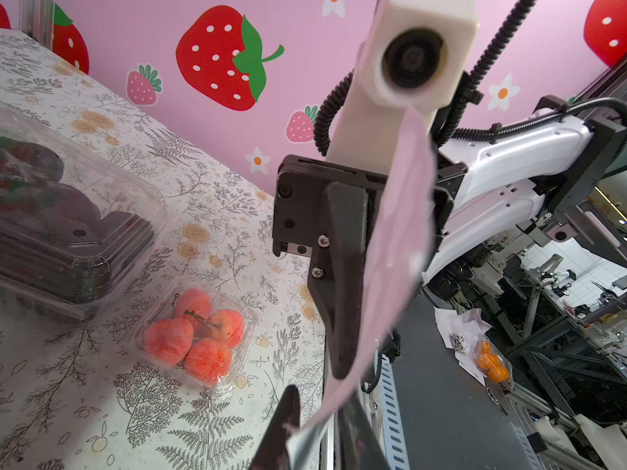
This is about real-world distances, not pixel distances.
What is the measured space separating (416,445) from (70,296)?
0.419 metres

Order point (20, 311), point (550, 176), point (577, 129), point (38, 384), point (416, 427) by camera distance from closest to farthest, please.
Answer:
point (38, 384), point (20, 311), point (577, 129), point (550, 176), point (416, 427)

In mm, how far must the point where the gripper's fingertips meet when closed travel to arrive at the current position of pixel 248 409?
217

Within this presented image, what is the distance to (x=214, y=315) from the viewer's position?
0.274 m

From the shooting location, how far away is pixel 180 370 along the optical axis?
0.232m

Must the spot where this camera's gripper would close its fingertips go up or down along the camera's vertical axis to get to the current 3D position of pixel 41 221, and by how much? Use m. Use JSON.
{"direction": "up", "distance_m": 0.063}

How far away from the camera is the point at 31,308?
0.749 ft

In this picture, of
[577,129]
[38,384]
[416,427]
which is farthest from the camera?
[416,427]

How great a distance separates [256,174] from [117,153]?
0.907 feet

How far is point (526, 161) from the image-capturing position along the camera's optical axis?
0.905ft

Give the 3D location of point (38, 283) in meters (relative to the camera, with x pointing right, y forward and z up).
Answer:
(-0.192, 0.190, -0.032)

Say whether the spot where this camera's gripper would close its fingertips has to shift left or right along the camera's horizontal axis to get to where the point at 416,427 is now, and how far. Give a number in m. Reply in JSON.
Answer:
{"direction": "right", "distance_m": 0.146}

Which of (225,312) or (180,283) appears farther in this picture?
(180,283)

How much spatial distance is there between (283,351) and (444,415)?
0.301m

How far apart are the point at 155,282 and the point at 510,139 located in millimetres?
414

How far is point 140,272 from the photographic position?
12.19 inches

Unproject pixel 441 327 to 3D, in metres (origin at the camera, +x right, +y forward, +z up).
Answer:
(0.306, 0.610, -0.208)

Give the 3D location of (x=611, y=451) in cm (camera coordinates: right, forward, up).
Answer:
(70.2, 57.7, -47.7)

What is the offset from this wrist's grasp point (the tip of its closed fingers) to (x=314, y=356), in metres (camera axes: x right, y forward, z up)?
(-0.002, 0.264, -0.104)

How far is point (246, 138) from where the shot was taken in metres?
0.613

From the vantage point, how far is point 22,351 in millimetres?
209

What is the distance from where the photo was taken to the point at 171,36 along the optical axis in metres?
0.543

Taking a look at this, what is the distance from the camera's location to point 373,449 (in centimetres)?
6.2

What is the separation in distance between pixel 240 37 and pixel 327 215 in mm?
554

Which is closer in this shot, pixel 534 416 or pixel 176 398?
pixel 176 398

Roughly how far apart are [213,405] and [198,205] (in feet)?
0.977

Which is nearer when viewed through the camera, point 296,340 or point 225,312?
point 225,312
